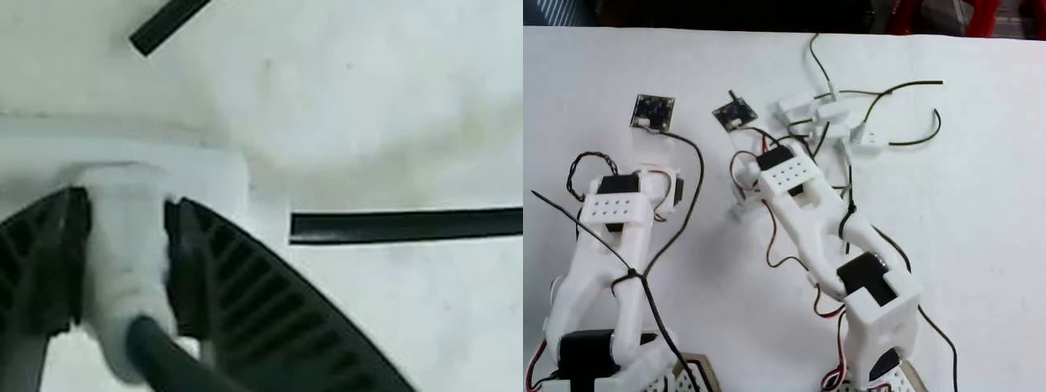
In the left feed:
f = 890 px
Q: What's the range from the camera to the white two-prong plug near column 121, row 272 (centimeters)?
A: 12.1
Q: the camera and the surface at column 105, row 228 more than 6.3 cm apart?
A: Yes.
Q: Tell me how far into the scene the surface at column 181, row 321 sits, measured from the camera. Use centimeters.
A: 12.1
Q: Judging from the image, how far is the surface at column 118, row 305 from the white two-prong plug near column 121, row 272 (centimeters)?
A: 0.6
Q: How far are the surface at column 159, row 361 and the surface at column 104, row 273 from each other (centimeters)?
A: 2.4
Q: Checking: how far is the surface at column 104, row 273 from my camera right now (centimeters)?
A: 12.1
